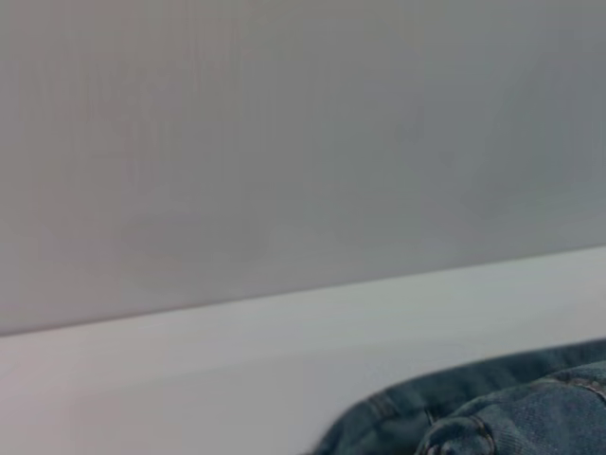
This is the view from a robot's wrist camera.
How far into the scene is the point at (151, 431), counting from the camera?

14.2 in

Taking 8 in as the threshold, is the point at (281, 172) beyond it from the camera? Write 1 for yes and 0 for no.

1

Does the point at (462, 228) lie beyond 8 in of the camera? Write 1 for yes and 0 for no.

1

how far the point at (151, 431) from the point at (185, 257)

4.6 in

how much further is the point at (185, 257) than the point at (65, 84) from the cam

3.8 in

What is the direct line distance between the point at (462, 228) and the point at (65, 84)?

12.2 in

